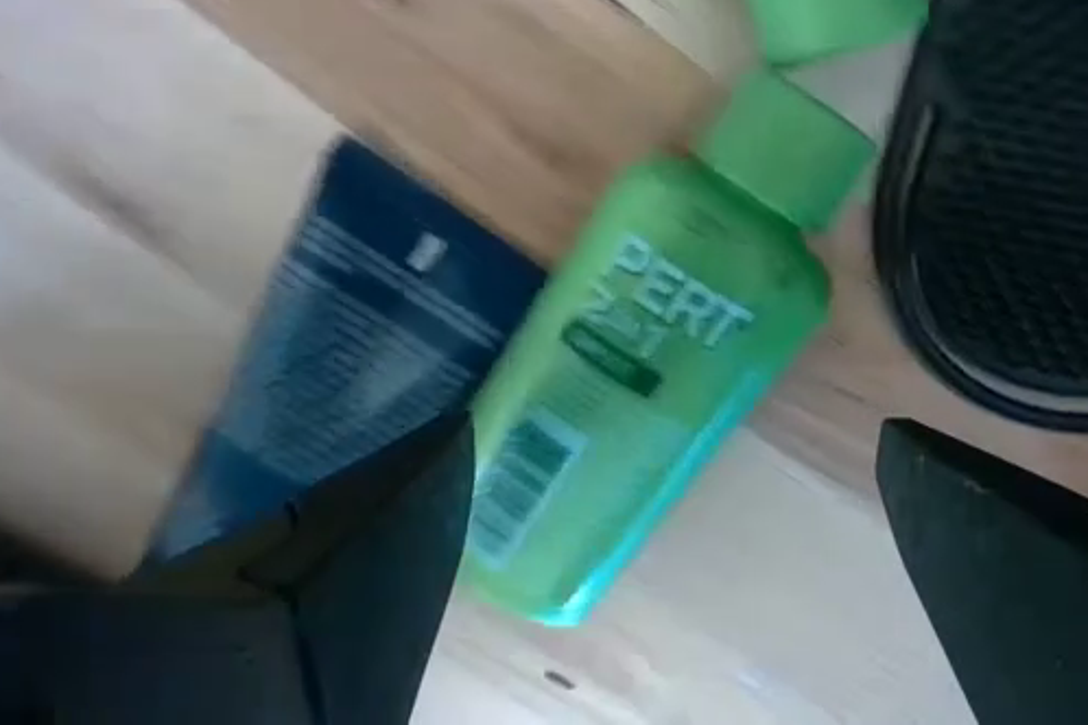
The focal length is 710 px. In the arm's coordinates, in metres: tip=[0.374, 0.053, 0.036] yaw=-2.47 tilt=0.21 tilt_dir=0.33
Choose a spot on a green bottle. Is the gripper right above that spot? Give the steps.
Green bottle: pixel (647, 387)
Going straight down, the gripper lands at: (688, 446)
Offset right in the image ≈ -0.007 m
Offset up in the image ≈ 0.011 m
Image right, in the arm's axes = (cos(yaw), sin(yaw)) = (cos(-2.47), sin(-2.47)) = (-0.783, -0.622)
Image up, in the arm's axes = (-sin(yaw), cos(yaw)) = (0.622, -0.783)
Move = offset right * image right + offset up * image up = -0.007 * (-0.783, -0.622) + 0.011 * (0.622, -0.783) = (0.012, -0.004) m
Goal = tip + move = (0.374, 0.053) + (0.012, -0.004) = (0.386, 0.049) m
Distance to move = sqrt(0.012^2 + (-0.004)^2) = 0.013 m
Lined up (within 0.02 m)? 0.013 < 0.02, so yes
